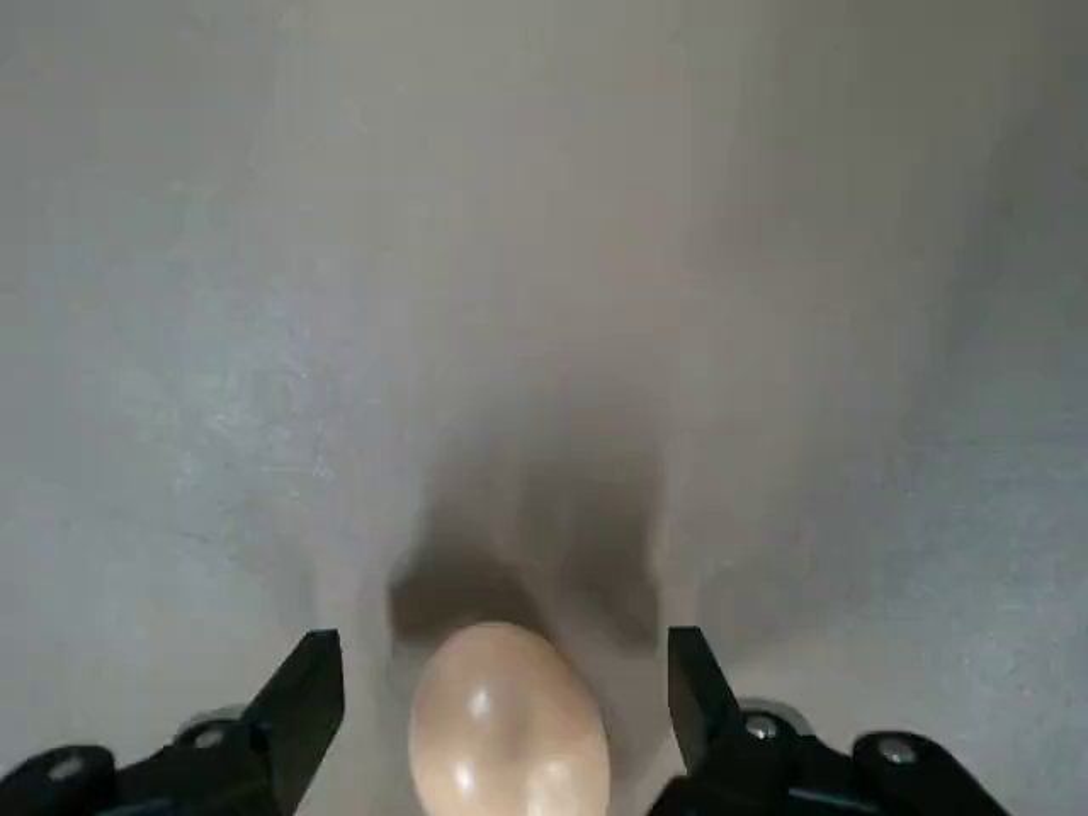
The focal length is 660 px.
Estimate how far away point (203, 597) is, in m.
0.17
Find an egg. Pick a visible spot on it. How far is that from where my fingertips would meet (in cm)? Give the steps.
Where the fingertips would meet: pixel (510, 641), depth ≈ 15.6 cm
Egg: pixel (507, 740), depth ≈ 13.0 cm
Ahead = object depth - fingertip depth = 13.0 - 15.6 = -2.6 cm
Right of the fingertips ≈ 0.1 cm
Down from the fingertips ≈ 1.1 cm
Total distance = √(ahead² + right² + down²) = √((-2.6)² + 0.1² + 1.1²) = 2.8 cm
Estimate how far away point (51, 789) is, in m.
0.09
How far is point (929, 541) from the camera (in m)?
0.15
